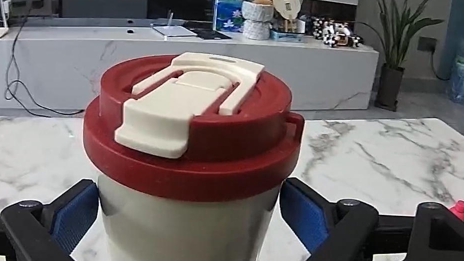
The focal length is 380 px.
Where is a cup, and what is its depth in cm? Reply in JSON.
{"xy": [193, 140], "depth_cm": 10.3}
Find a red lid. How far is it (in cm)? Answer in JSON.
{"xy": [238, 155], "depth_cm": 10.7}
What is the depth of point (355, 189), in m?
0.378
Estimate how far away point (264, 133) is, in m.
0.109
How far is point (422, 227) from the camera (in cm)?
7.6
